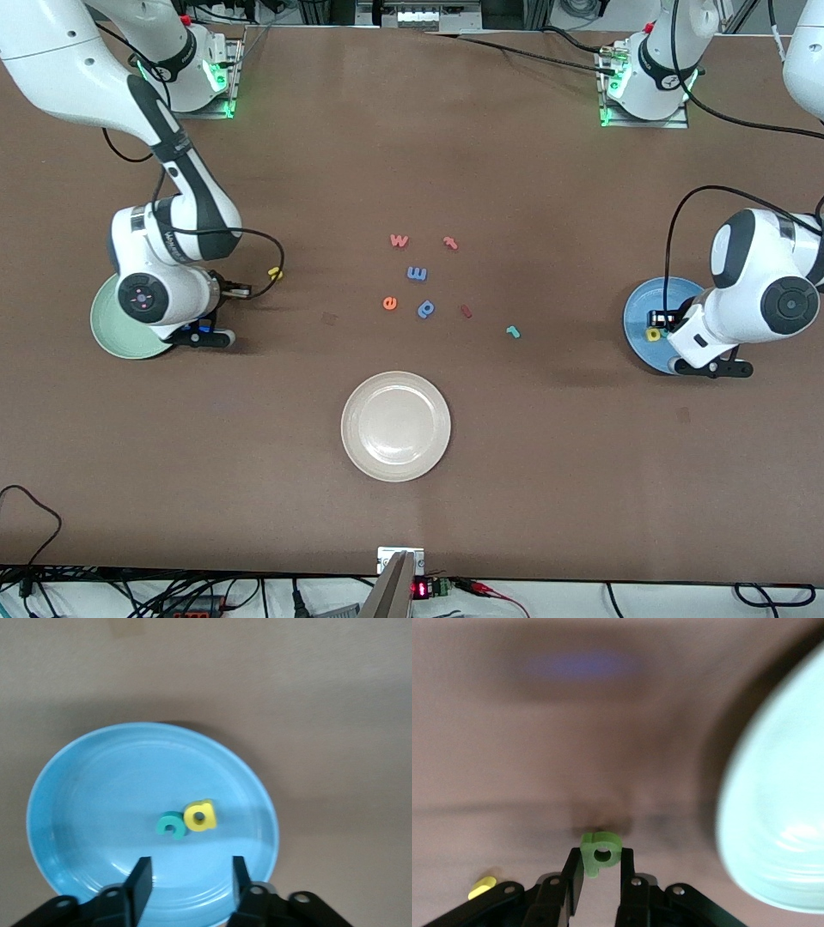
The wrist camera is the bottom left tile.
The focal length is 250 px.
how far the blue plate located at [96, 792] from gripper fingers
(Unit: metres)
0.103
